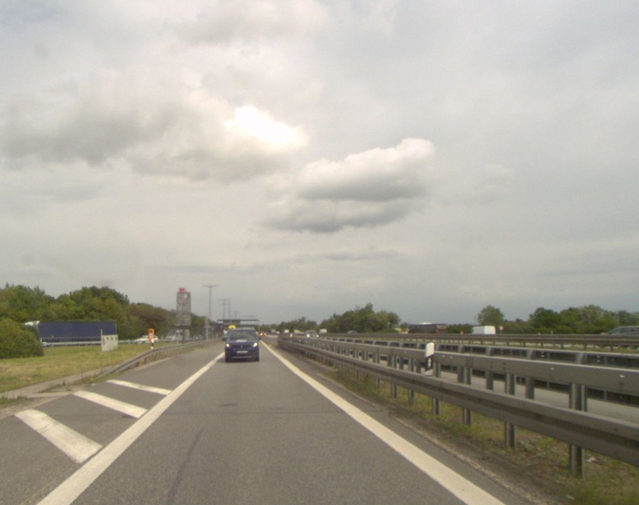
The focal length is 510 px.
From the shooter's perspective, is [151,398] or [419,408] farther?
[151,398]

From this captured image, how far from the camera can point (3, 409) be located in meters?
10.5

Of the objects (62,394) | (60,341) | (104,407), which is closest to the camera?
(104,407)

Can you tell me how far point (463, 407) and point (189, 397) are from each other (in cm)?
746

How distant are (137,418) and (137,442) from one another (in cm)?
216

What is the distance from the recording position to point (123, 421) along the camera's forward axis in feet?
29.2

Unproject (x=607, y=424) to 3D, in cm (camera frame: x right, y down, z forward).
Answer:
(468, 290, 901)

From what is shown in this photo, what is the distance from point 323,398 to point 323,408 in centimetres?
149

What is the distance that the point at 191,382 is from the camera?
15810mm

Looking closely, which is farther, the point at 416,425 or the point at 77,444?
the point at 416,425

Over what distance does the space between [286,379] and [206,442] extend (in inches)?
379

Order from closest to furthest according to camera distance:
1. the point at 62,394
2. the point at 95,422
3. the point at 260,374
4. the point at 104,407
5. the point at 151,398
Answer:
the point at 95,422 → the point at 104,407 → the point at 151,398 → the point at 62,394 → the point at 260,374

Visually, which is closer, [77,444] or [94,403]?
[77,444]

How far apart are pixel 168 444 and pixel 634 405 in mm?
5614

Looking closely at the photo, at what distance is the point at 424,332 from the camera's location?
54.8 m

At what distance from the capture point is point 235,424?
28.4 feet

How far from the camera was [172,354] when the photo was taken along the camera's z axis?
34.6 metres

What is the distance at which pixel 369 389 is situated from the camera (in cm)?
1346

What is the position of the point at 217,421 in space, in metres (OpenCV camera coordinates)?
(-1.93, 3.11, 8.94)

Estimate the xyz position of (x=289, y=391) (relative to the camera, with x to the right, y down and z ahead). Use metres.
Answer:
(-0.90, 3.74, 13.44)

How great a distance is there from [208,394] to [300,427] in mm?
5178

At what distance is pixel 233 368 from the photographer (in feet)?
71.3

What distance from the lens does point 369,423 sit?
8843 millimetres
